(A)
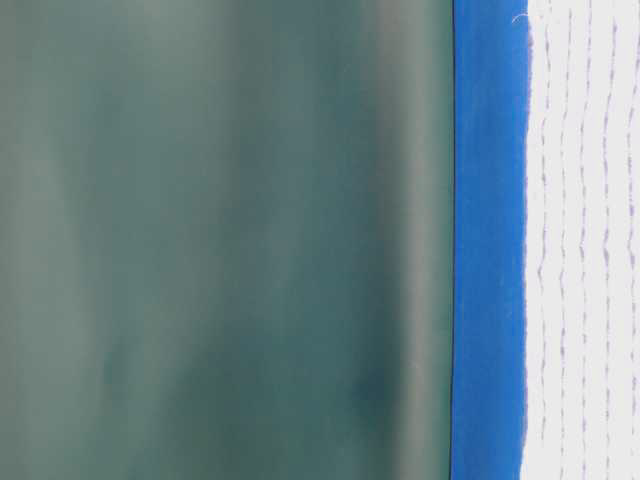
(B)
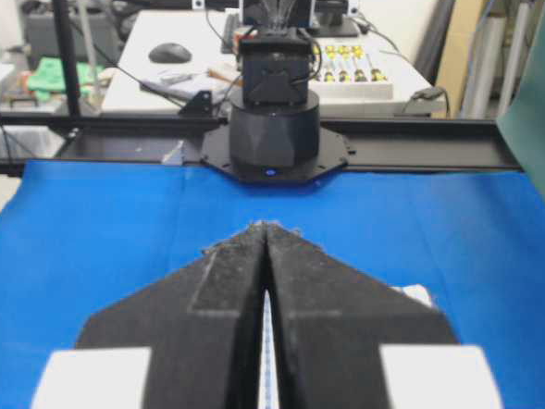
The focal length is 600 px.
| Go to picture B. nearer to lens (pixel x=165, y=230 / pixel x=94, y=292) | pixel x=94, y=292 |
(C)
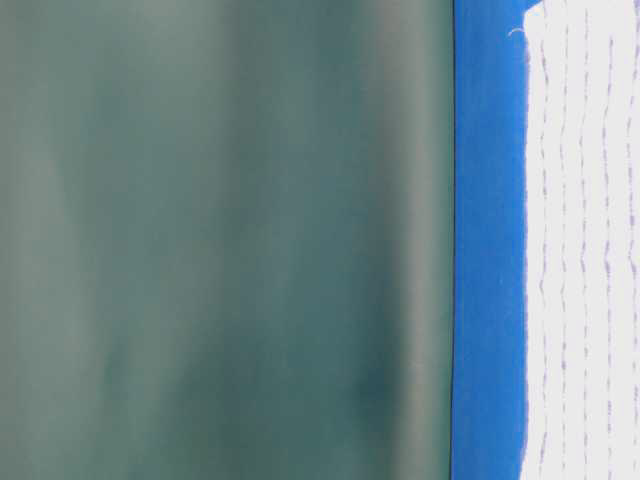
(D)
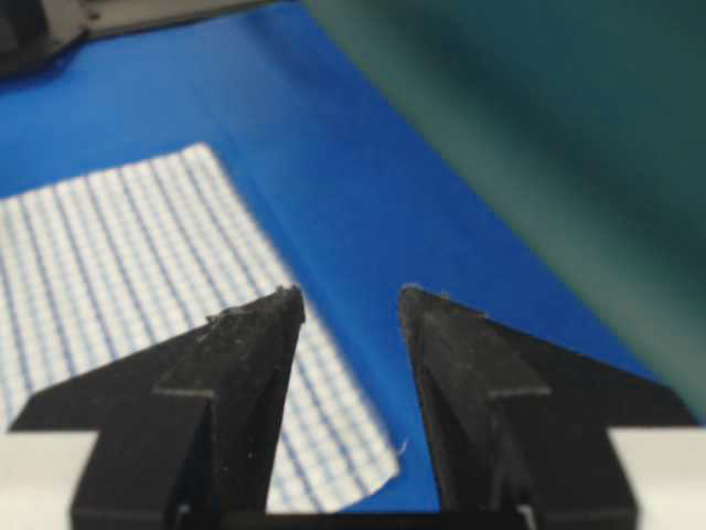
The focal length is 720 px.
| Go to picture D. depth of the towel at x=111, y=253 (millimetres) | 539 |
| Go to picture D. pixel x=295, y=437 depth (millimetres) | 434 |
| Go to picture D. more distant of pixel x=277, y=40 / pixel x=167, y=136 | pixel x=277, y=40 |
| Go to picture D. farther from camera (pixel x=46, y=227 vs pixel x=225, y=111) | pixel x=225, y=111 |
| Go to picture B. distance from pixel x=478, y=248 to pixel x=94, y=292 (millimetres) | 418 |
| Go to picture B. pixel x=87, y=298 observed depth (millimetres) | 563 |
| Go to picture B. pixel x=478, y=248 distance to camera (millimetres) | 680 |
